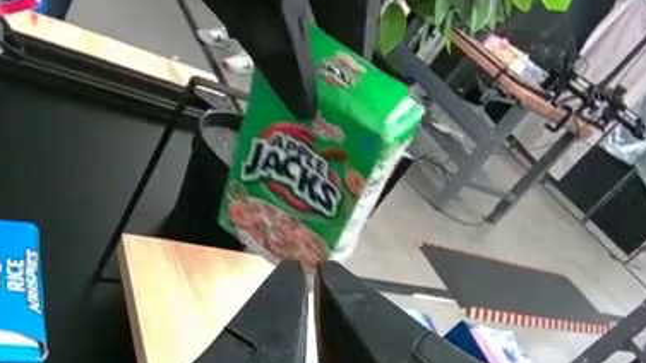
[INFO] pixel (113, 204) compared to the held carton near (316, 172), nearer: The held carton near (316, 172)
[INFO] pixel (628, 190) compared to pixel (41, 40), nearer: Pixel (41, 40)
[INFO] pixel (470, 117) compared to pixel (28, 315), nearer: Pixel (28, 315)
